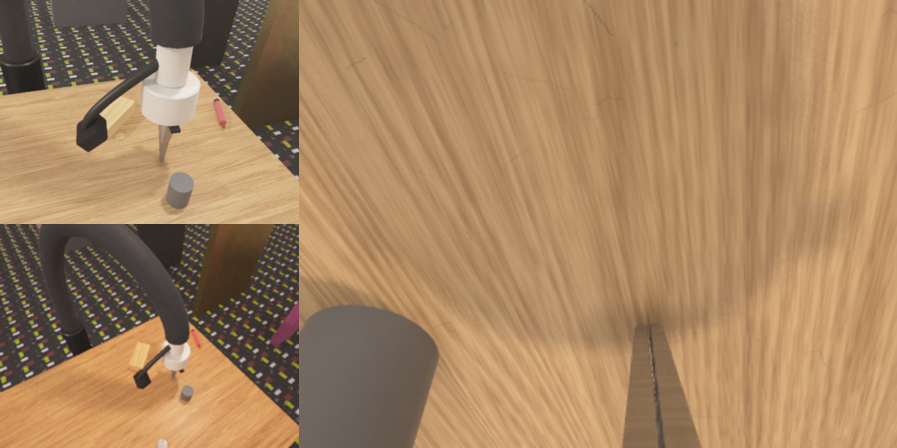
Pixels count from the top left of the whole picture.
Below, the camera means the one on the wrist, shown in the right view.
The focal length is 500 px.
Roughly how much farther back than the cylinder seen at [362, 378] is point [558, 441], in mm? With the cylinder seen at [362, 378] set to zero depth, point [558, 441] sits at 58mm.
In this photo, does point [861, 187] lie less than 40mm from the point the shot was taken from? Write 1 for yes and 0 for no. 0
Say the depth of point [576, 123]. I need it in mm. Seen from the camera, point [576, 123] lies at a depth of 89mm.
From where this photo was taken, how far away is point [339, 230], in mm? From where the picture was taken, point [339, 230] is about 106mm away.
